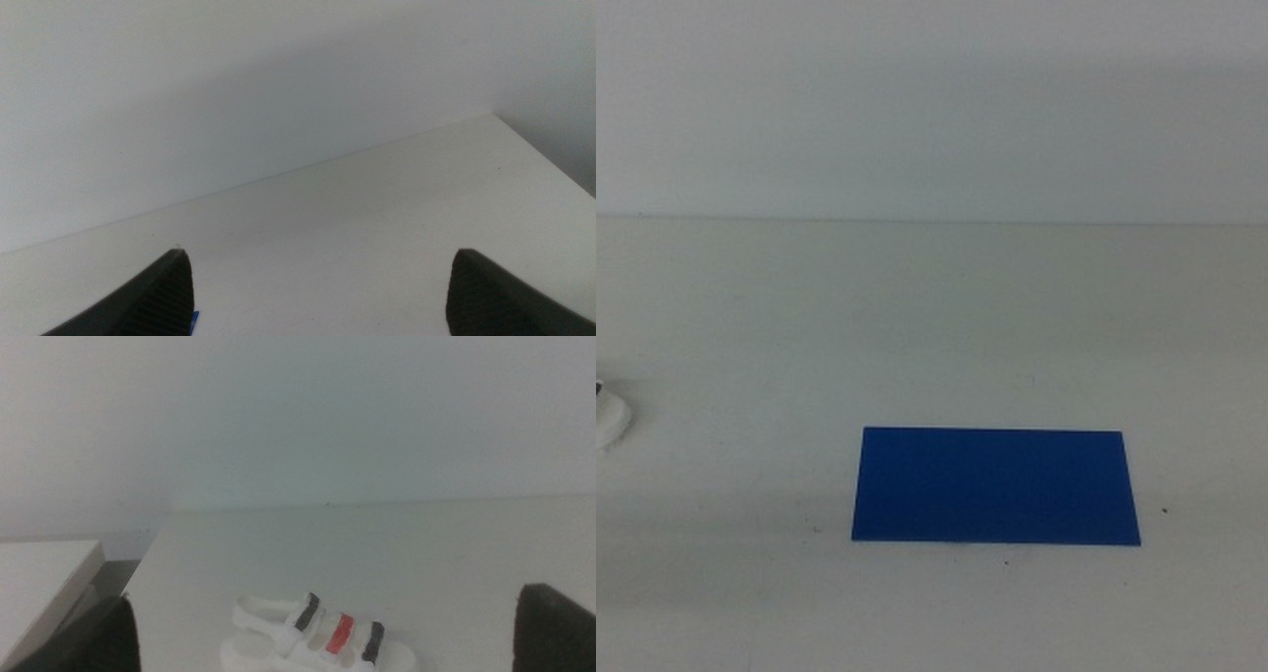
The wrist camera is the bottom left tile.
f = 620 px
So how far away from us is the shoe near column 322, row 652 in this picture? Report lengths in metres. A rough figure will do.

0.38 m

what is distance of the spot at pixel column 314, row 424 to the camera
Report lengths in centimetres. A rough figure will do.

63 cm

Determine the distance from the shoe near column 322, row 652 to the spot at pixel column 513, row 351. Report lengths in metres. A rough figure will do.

0.36 m

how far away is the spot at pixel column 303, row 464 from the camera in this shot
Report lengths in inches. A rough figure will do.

26 in

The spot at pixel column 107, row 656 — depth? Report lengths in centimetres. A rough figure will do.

10 cm

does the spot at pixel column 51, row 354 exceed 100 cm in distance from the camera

No

